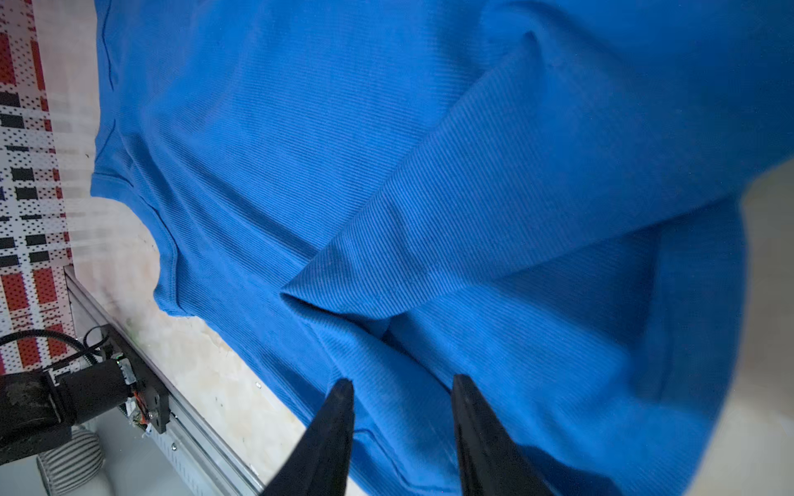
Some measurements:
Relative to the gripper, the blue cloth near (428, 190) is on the right.
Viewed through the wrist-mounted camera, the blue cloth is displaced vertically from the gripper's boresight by 5.2 cm up.
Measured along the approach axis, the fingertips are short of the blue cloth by 5.5 cm.
